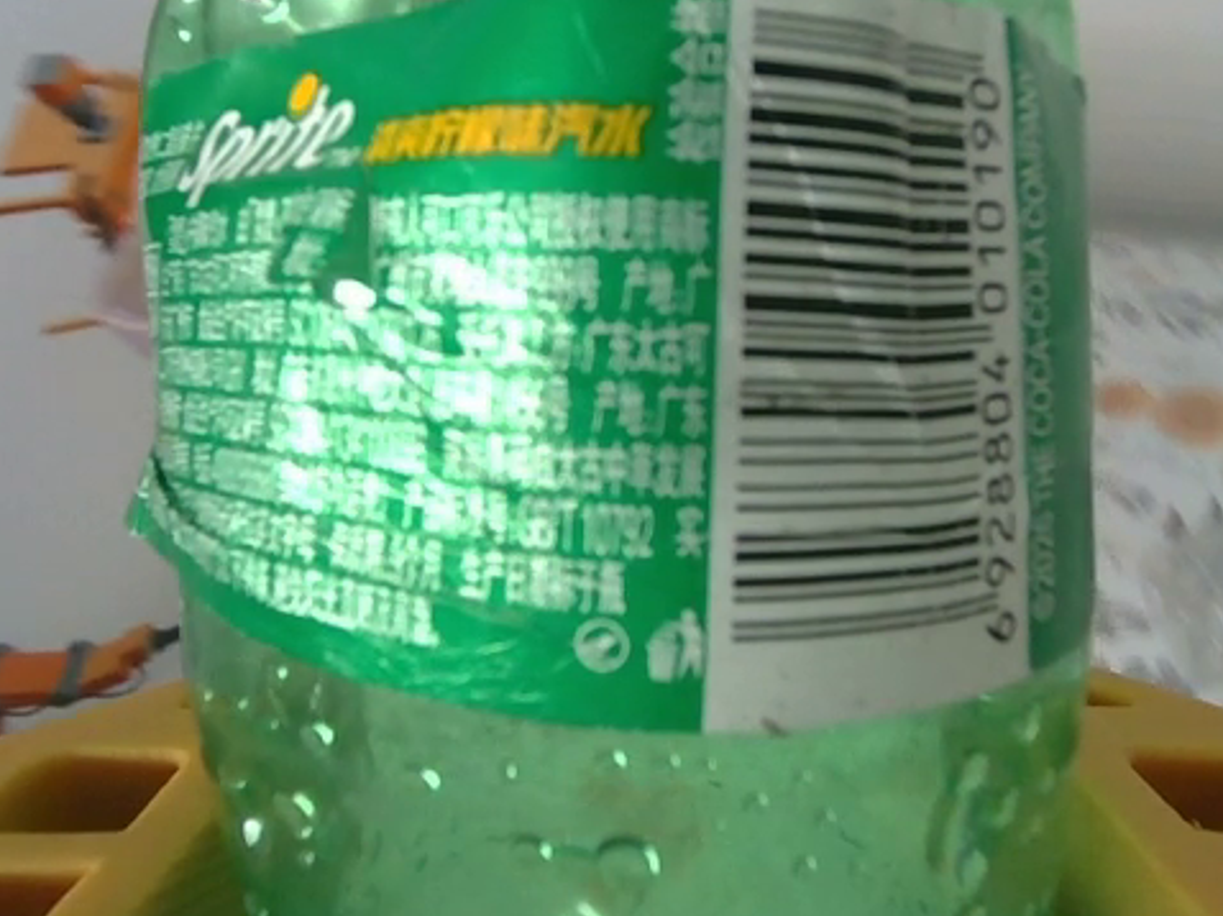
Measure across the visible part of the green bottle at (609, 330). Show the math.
Actual size ≈ 6.2 cm
Edge pixels: (157, 330), (1086, 330)
Apparent size = 1086 - 157 = 929 px
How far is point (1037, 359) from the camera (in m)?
0.064
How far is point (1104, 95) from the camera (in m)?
0.641
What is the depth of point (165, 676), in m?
0.751
